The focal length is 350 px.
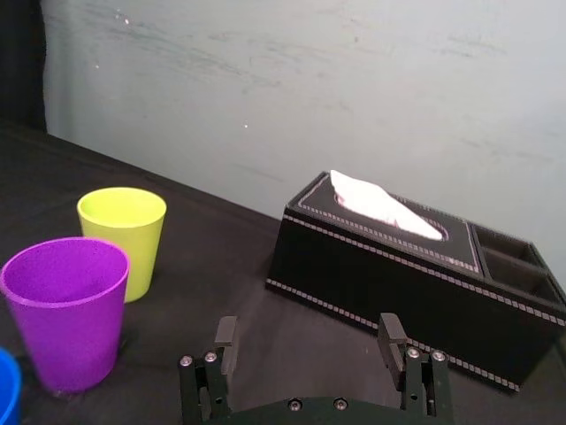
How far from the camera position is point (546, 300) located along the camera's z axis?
26.5 cm

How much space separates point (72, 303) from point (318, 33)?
0.603 metres

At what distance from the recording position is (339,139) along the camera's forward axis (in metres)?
0.673

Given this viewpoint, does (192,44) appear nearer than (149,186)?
No

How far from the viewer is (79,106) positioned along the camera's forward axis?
0.864 metres

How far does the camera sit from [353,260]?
0.992ft

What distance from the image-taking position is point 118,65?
785 millimetres

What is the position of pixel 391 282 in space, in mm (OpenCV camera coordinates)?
(89, 55, 297)

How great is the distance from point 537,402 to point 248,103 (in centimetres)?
64.1

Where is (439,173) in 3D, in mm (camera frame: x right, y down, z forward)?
(279, -81, 635)

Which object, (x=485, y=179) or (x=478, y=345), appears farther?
(x=485, y=179)

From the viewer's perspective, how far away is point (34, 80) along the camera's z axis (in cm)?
74.1

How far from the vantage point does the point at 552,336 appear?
264mm

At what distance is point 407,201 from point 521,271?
126 millimetres

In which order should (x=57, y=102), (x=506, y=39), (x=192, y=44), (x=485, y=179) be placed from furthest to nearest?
(x=57, y=102)
(x=192, y=44)
(x=485, y=179)
(x=506, y=39)

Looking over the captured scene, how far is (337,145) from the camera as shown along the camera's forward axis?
0.679 m

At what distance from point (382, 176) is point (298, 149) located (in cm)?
17.6

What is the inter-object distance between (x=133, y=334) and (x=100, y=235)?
80 mm

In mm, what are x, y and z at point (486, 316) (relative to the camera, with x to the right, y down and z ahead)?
(161, 79, 277)

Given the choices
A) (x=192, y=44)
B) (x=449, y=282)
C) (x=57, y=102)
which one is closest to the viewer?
(x=449, y=282)

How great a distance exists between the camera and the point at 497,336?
0.921ft

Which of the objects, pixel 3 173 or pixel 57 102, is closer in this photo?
pixel 3 173

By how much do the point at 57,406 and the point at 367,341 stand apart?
0.240 meters
